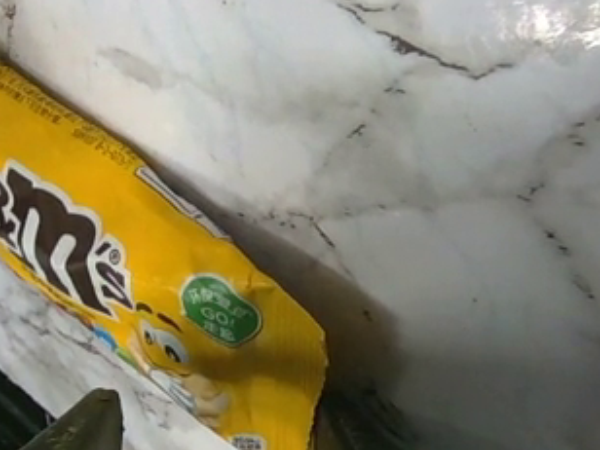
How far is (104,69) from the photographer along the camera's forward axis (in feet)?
0.50

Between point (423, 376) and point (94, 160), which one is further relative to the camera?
point (94, 160)

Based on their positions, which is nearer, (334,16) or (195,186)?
(334,16)

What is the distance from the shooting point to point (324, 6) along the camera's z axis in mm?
102

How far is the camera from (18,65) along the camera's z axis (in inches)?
7.16

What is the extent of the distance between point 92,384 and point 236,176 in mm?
163

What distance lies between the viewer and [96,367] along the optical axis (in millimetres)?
256

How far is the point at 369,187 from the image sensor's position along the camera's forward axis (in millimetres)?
112

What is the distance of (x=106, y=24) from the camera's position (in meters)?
0.14

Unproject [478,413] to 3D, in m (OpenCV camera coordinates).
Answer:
(0.027, 0.029, 0.117)

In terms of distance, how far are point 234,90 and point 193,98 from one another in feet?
0.04

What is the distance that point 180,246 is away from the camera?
139 mm

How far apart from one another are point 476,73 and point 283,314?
56mm

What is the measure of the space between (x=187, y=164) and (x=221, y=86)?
0.077ft

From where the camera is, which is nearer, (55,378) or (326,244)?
(326,244)

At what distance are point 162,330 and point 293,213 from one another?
38 mm

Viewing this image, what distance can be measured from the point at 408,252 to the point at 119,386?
162 millimetres

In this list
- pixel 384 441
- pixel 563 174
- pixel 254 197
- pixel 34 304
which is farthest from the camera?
pixel 34 304

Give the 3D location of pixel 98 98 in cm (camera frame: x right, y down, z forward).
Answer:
(-4.2, -2.6, 16.0)

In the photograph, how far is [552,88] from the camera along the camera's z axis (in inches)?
3.29

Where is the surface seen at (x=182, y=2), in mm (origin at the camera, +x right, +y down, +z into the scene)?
(-19, -35, 124)

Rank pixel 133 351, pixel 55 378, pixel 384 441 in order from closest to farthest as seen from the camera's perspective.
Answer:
pixel 384 441, pixel 133 351, pixel 55 378

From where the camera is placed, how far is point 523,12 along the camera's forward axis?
0.08 metres
